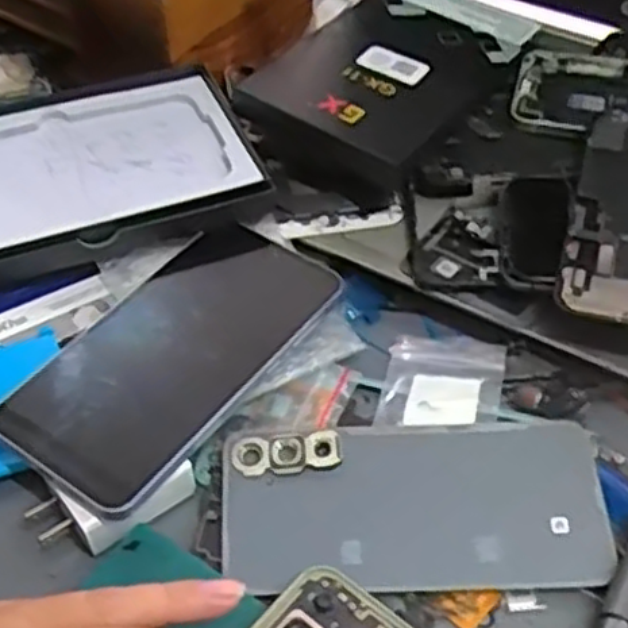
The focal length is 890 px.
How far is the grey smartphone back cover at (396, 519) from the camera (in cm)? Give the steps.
Edges: (221, 519), (606, 506)
Actual size ≈ 15.6 cm
Size in the image = √((606 - 221)² + (519 - 506)²) = 385 px
Depth = focal length · actual size / size in the image = 890 · 15.6 / 385 = 36.1 cm
